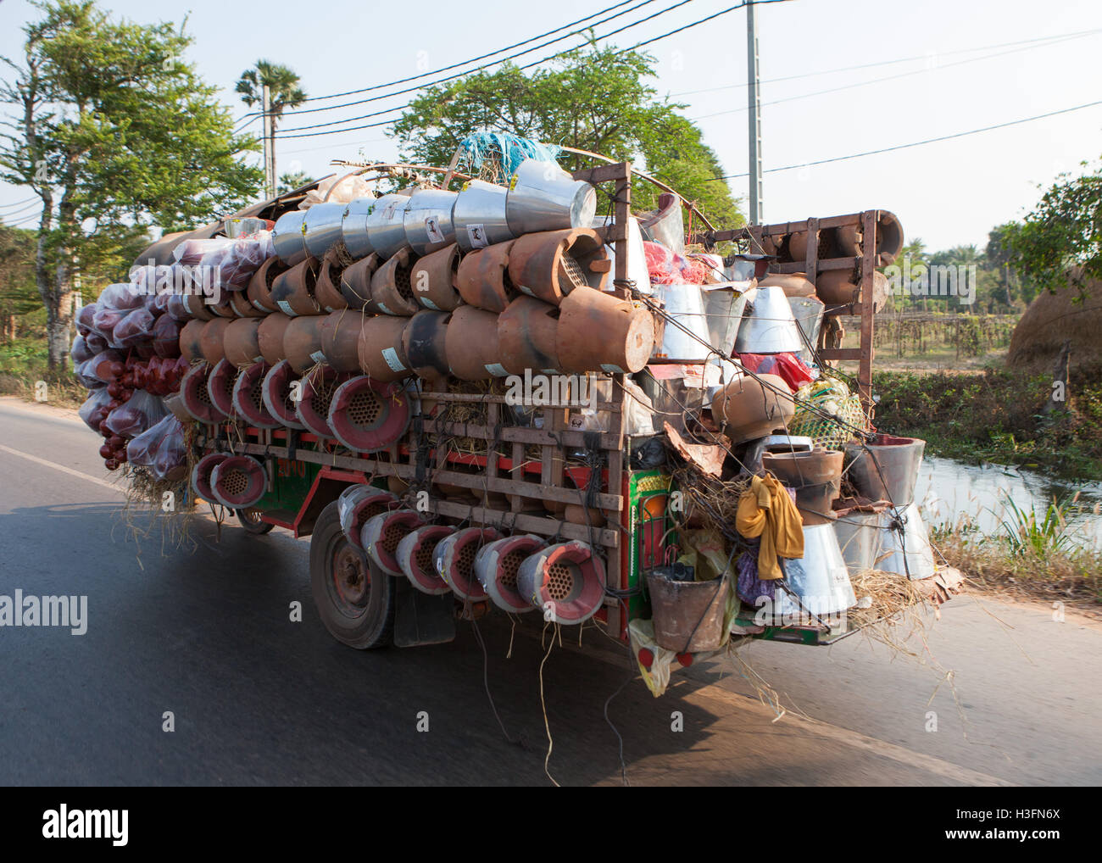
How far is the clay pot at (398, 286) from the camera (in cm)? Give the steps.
Edges: (402, 248), (402, 316)
Physical size: about 35.2 cm
Size in the image = 316 - 248 = 68 px
Focal length: about 790 px
Distance = focal length * physical size / size in the image = 790 * 35.2 / 68 = 408.9 cm
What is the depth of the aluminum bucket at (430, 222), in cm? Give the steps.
Edges: (428, 189), (428, 253)
Physical size: about 32.1 cm
Size in the image = 253 - 189 = 64 px
Distance = focal length * physical size / size in the image = 790 * 32.1 / 64 = 396.2 cm
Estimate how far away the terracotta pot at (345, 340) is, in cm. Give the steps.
Edges: (343, 309), (339, 372)
Physical size: about 34.4 cm
Size in the image = sqrt((343 - 339)^2 + (372 - 309)^2) = 63 px
Distance = focal length * physical size / size in the image = 790 * 34.4 / 63 = 431.4 cm
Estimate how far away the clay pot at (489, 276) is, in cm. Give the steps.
Edges: (496, 243), (497, 313)
Physical size: about 31.1 cm
Size in the image = sqrt((497 - 496)^2 + (313 - 243)^2) = 70 px
Distance = focal length * physical size / size in the image = 790 * 31.1 / 70 = 351.0 cm
